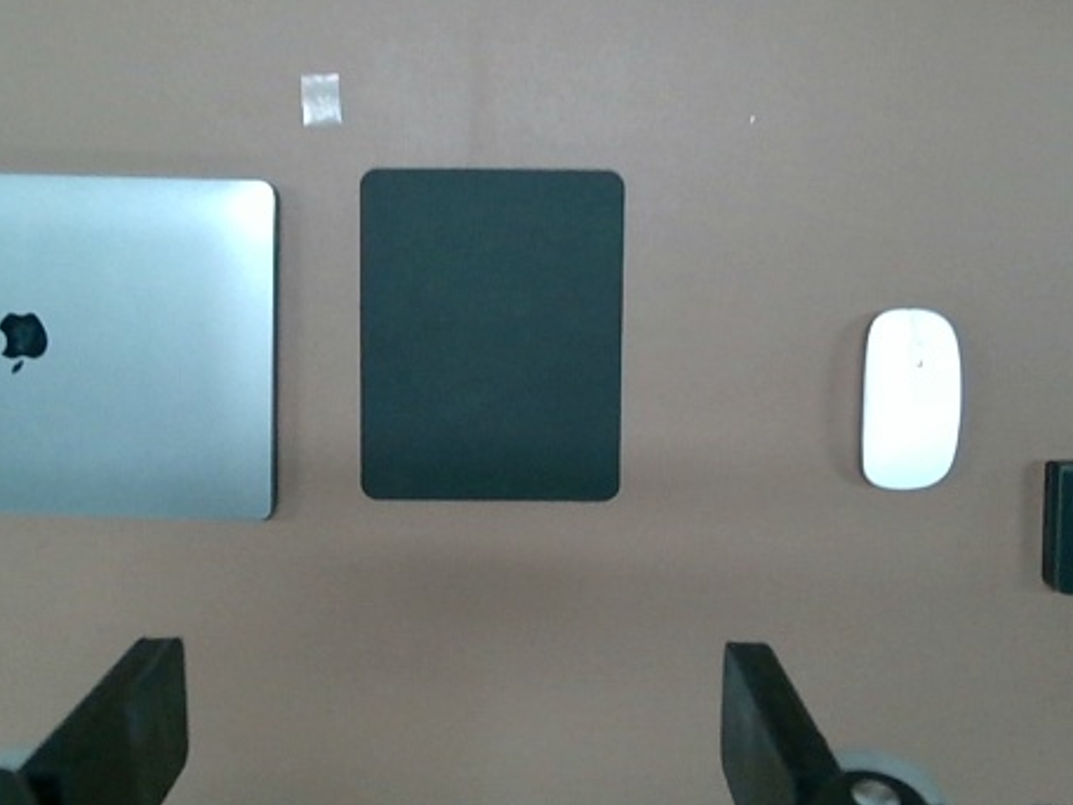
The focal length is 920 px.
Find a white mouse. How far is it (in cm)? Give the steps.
Pixel: (911, 389)
Endpoints: (909, 489), (915, 310)
Apparent span = √((915 − 909)² + (489 − 310)²) = 179 px
True span ≈ 11.2 cm
Depth = focal length × true span ÷ apparent span = 920 × 11.2 ÷ 179 = 57.6 cm
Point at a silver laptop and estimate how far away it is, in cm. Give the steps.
Pixel: (12, 342)
Endpoints: (22, 511), (31, 177)
Apparent span = √((31 − 22)² + (511 − 177)²) = 334 px
True span ≈ 20.8 cm
Depth = focal length × true span ÷ apparent span = 920 × 20.8 ÷ 334 = 57.3 cm
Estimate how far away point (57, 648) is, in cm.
58.0
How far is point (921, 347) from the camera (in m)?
0.56
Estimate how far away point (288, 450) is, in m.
0.57
